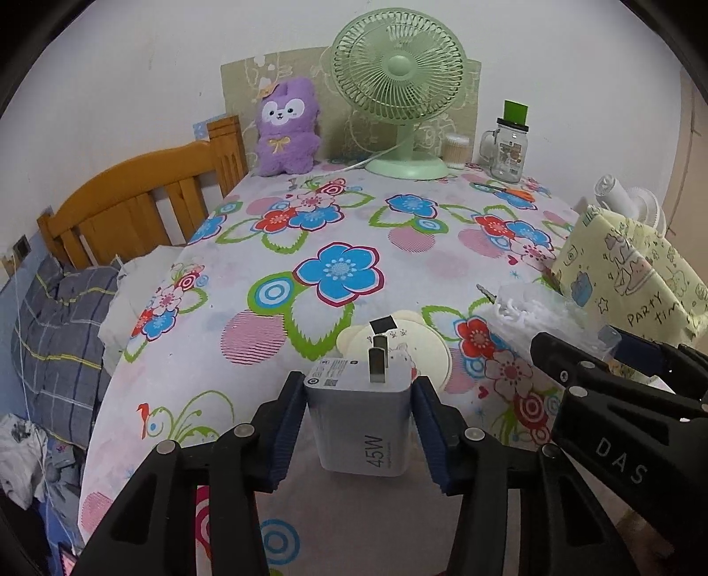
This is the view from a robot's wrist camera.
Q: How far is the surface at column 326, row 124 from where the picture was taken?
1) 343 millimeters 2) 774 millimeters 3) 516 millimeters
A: 3
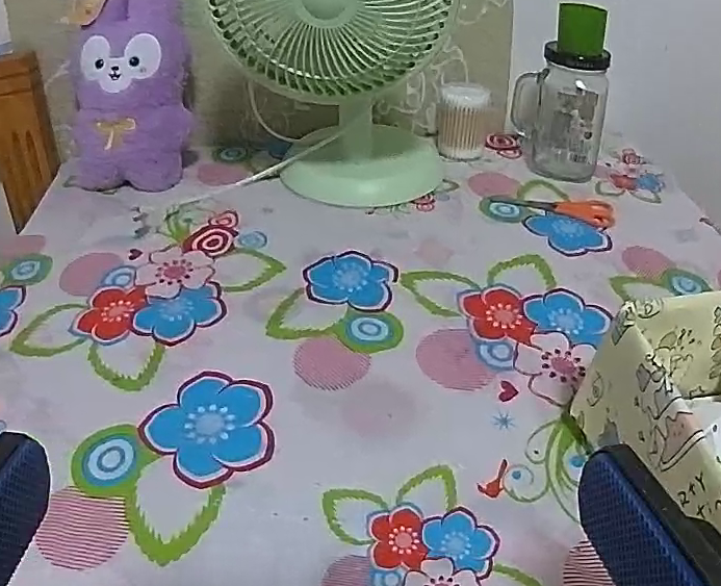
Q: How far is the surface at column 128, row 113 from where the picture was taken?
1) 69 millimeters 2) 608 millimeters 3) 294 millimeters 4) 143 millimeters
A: 2
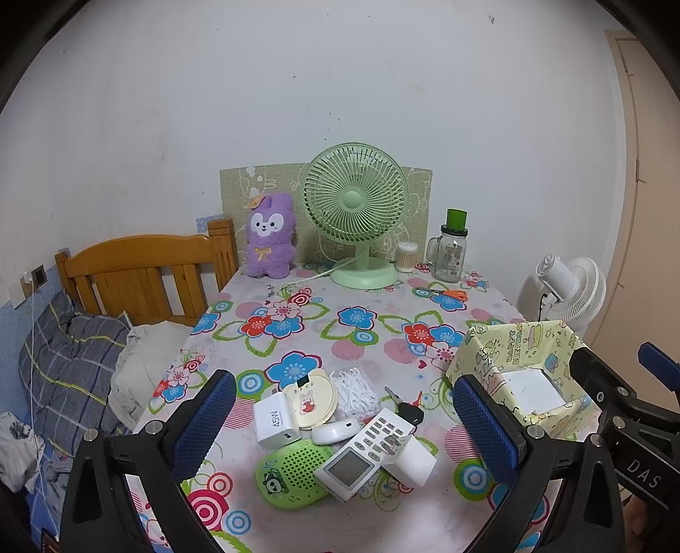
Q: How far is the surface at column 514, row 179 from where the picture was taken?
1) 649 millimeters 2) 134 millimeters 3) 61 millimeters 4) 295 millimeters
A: 1
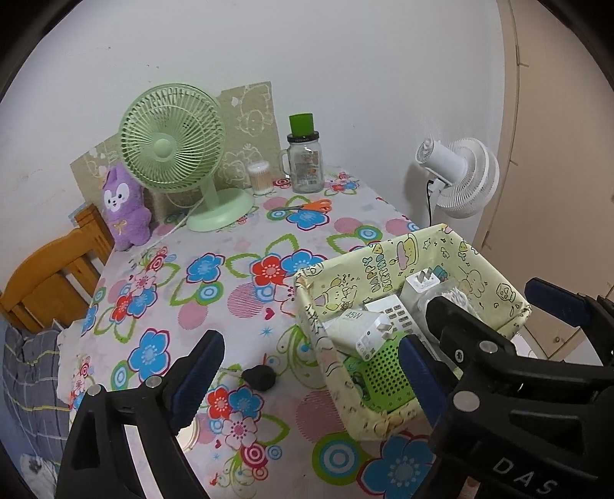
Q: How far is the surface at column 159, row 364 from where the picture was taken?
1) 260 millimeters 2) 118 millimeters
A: 1
